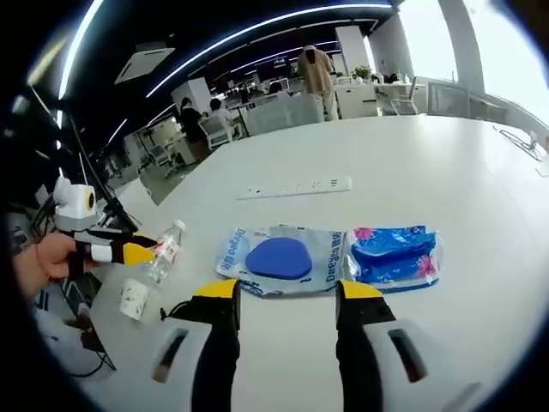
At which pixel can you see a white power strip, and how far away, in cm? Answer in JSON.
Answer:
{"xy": [296, 187], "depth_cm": 44.8}

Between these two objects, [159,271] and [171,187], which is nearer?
[159,271]

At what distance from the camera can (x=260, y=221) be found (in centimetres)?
38.3

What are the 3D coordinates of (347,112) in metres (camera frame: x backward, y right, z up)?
(-2.637, 1.055, 1.459)

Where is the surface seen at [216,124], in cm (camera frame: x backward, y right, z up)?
(-263.5, -111.8, 125.3)

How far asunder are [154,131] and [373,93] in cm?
634.1

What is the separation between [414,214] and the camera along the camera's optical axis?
10.66 inches

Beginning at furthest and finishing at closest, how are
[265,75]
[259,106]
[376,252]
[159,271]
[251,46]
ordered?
1. [251,46]
2. [265,75]
3. [259,106]
4. [159,271]
5. [376,252]

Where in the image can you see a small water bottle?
[165,251]

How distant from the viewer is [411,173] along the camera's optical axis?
35.9 cm

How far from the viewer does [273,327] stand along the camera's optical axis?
7.81 inches

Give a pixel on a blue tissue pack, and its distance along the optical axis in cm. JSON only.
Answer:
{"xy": [395, 255], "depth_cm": 20.5}

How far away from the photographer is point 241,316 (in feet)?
0.726

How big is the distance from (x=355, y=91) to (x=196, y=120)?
2893 mm

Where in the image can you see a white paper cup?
(133, 299)

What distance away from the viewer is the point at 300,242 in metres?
0.291

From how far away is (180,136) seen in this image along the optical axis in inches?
141.71

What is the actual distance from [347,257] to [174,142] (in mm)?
4743

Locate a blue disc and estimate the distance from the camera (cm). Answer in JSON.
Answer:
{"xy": [279, 257], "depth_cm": 27.9}

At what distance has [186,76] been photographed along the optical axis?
3.852m

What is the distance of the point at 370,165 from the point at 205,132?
300.5 centimetres

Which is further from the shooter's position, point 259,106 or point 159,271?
point 259,106
